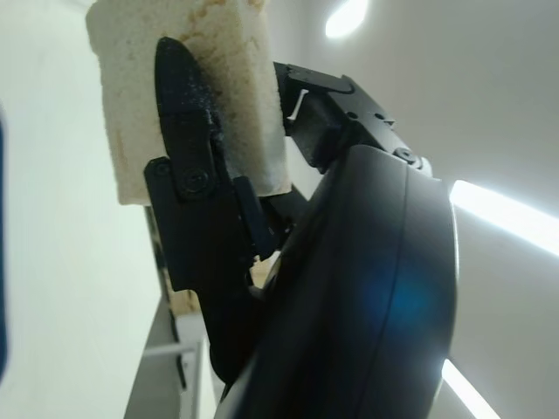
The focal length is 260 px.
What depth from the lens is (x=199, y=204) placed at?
0.076 m

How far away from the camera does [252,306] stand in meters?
0.072

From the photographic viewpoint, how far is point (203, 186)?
0.075 m

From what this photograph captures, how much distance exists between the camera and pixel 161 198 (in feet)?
0.249

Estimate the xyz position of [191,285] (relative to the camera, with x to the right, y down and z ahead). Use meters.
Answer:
(-0.022, 0.022, 0.073)

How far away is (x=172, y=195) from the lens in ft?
0.250

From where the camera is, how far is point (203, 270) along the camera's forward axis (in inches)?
2.91

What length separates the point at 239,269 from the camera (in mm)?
74

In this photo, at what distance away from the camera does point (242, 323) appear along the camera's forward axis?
0.236 feet

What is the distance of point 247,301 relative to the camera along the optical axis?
0.072 metres

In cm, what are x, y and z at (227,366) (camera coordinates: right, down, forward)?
(-1.2, 4.3, 7.0)
